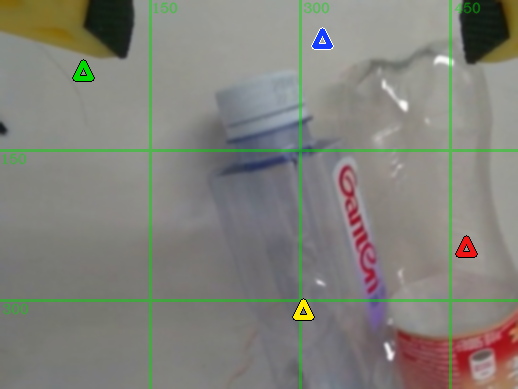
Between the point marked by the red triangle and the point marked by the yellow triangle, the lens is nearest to the point marked by the yellow triangle.
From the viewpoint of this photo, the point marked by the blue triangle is 0.20m away.
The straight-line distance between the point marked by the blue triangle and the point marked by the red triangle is 0.11m.
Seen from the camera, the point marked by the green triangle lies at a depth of 0.17m.
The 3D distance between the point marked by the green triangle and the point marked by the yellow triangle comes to 0.12m.
